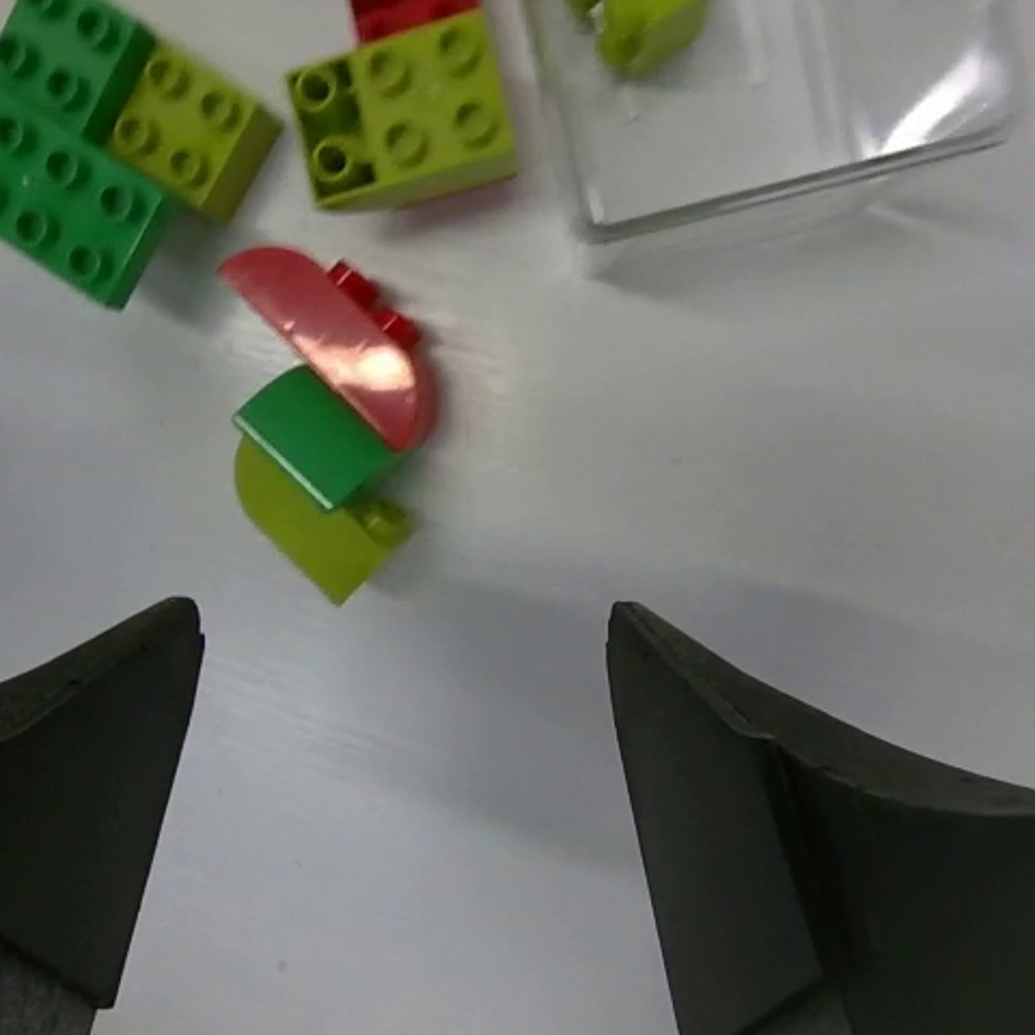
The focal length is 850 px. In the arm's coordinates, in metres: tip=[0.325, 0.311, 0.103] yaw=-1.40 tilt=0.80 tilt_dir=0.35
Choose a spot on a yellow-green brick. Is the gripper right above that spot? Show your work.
Yellow-green brick: at (339, 548)
Going straight down, the gripper lands at: (471, 553)
Offset right in the image ≈ -0.028 m
Offset up in the image ≈ 0.005 m
Image right, in the arm's axes = (cos(yaw), sin(yaw)) = (cos(-1.40), sin(-1.40)) = (0.170, -0.985)
Image up, in the arm's axes = (-sin(yaw), cos(yaw)) = (0.985, 0.170)
Move = offset right · image right + offset up · image up = -0.028 · (0.170, -0.985) + 0.005 · (0.985, 0.170) = (0.000, 0.028) m
Target = tip + move = (0.325, 0.311) + (0.000, 0.028) = (0.325, 0.339) m
Distance to move = √(0.000² + 0.028²) = 0.028 m
Lined up (within 0.02 m)? 0.028 ≥ 0.02, so no
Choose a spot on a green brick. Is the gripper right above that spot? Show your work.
Green brick: at (80, 214)
Going straight down, the gripper lands at: (471, 553)
Offset right in the image ≈ -0.089 m
Offset up in the image ≈ 0.085 m
Image right, in the arm's axes = (cos(yaw), sin(yaw)) = (cos(-1.40), sin(-1.40)) = (0.170, -0.985)
Image up, in the arm's axes = (-sin(yaw), cos(yaw)) = (0.985, 0.170)
Move = offset right · image right + offset up · image up = -0.089 · (0.170, -0.985) + 0.085 · (0.985, 0.170) = (0.069, 0.102) m
Target = tip + move = (0.325, 0.311) + (0.069, 0.102) = (0.394, 0.413) m
Distance to move = √(0.069² + 0.102²) = 0.123 m
Lined up (within 0.02 m)? 0.123 ≥ 0.02, so no
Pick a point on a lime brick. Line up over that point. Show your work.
Lime brick: at (190, 128)
Going straight down, the gripper lands at: (471, 553)
Offset right in the image ≈ -0.069 m
Offset up in the image ≈ 0.110 m
Image right, in the arm's axes = (cos(yaw), sin(yaw)) = (cos(-1.40), sin(-1.40)) = (0.170, -0.985)
Image up, in the arm's axes = (-sin(yaw), cos(yaw)) = (0.985, 0.170)
Move = offset right · image right + offset up · image up = -0.069 · (0.170, -0.985) + 0.110 · (0.985, 0.170) = (0.097, 0.087) m
Target = tip + move = (0.325, 0.311) + (0.097, 0.087) = (0.422, 0.398) m
Distance to move = √(0.097² + 0.087²) = 0.130 m
Lined up already (within 0.02 m)? 0.130 ≥ 0.02, so no
